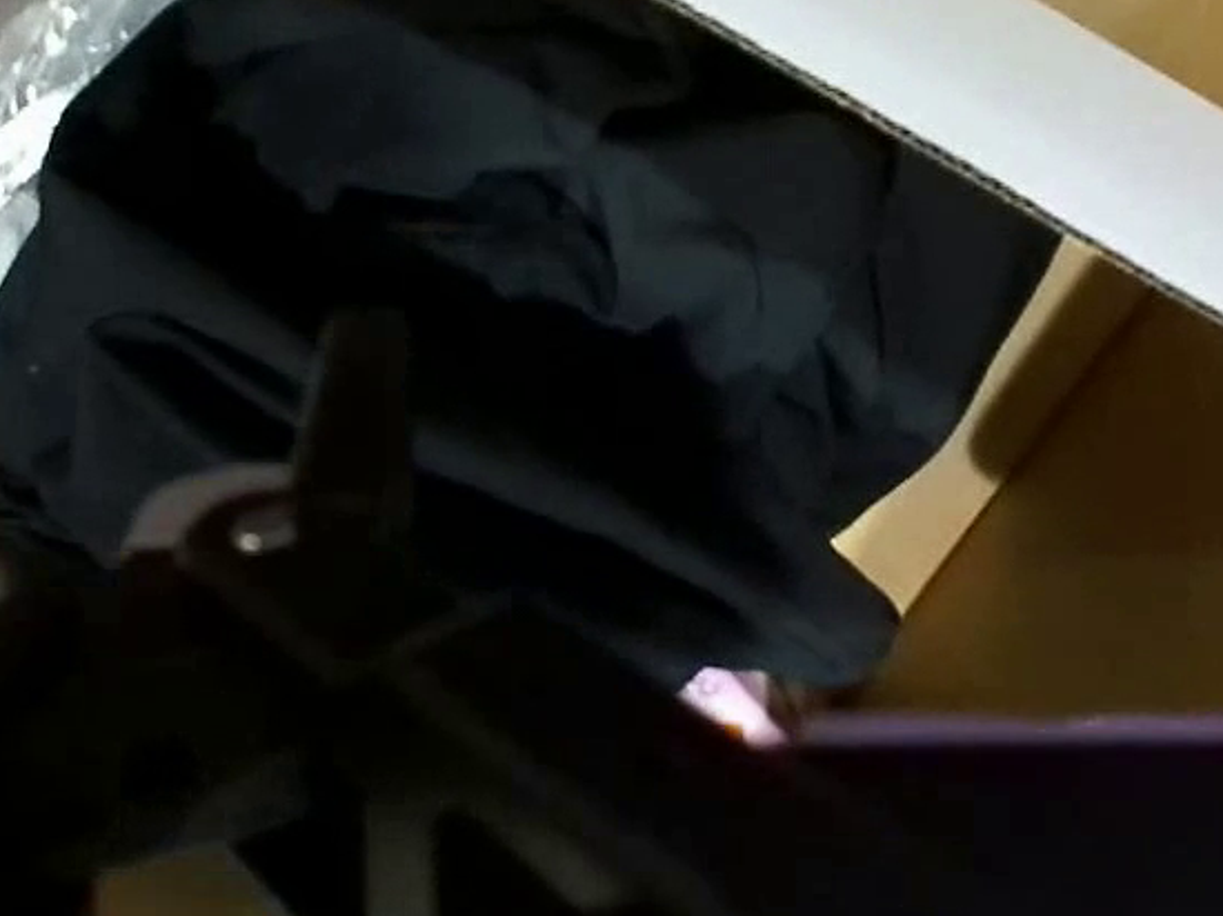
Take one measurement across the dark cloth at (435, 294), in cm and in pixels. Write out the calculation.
Physical size ≈ 26.7 cm
Edge pixels: (52, 153), (912, 470)
Size in the image = √((912 − 52)² + (470 − 153)²) = 917 px
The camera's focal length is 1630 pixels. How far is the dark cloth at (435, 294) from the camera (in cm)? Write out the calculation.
Distance from the camera = focal length × physical size ÷ size in the image = 1630 × 26.7 ÷ 917 = 47.5 cm
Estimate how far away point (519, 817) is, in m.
0.083
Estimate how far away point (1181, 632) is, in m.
0.387
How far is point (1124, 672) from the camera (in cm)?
40.0
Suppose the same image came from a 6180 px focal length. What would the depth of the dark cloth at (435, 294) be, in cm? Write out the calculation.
Distance from the camera = focal length × physical size ÷ size in the image = 6180 × 26.7 ÷ 917 = 179.9 cm
